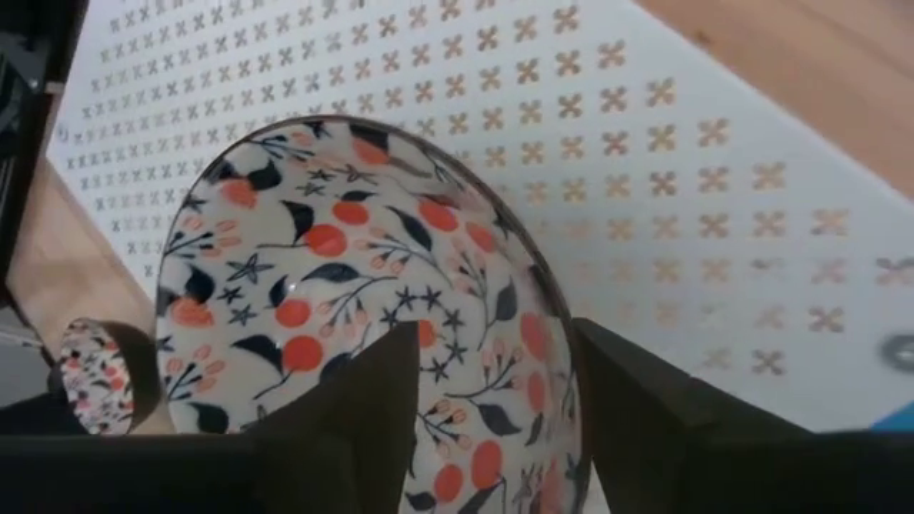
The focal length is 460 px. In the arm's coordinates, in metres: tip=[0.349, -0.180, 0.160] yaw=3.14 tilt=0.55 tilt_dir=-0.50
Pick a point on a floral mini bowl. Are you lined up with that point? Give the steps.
Floral mini bowl: pixel (344, 236)
Going straight down, the gripper lands at: (525, 322)
Error right in the image ≈ -0.056 m
Error up in the image ≈ 0.022 m
Image right, in the arm's axes = (cos(yaw), sin(yaw)) = (cos(3.14), sin(3.14)) = (-1.000, 0.002)
Image up, in the arm's axes = (-sin(yaw), cos(yaw)) = (-0.002, -1.000)
Move = error right × image right + error up × image up = -0.056 × (-1.000, 0.002) + 0.022 × (-0.002, -1.000) = (0.056, -0.022) m
Goal = tip + move = (0.349, -0.180) + (0.056, -0.022) = (0.405, -0.202) m
Length of the move = √(0.056² + (-0.022)²) = 0.060 m
Lined up (within 0.02 m)? 0.060 ≥ 0.02, so no
